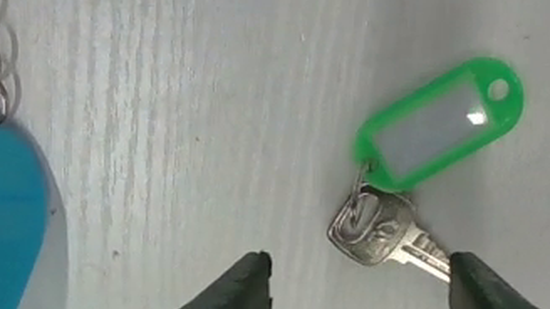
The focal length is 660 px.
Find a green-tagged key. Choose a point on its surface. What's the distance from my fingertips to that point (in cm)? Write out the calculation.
Where the fingertips would meet: at (360, 264), depth ≈ 14.9 cm
Green-tagged key: at (466, 108), depth ≈ 17.5 cm
Forward = object depth - fingertip depth = 17.5 - 14.9 = 2.6 cm
Right of the fingertips ≈ 2.8 cm
Down from the fingertips ≈ -3.9 cm
Total distance = √(forward² + right² + down²) = √(2.6² + 2.8² + (-3.9)²) = 5.5 cm
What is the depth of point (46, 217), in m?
0.174
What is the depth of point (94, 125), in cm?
17.5
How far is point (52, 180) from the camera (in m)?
0.179
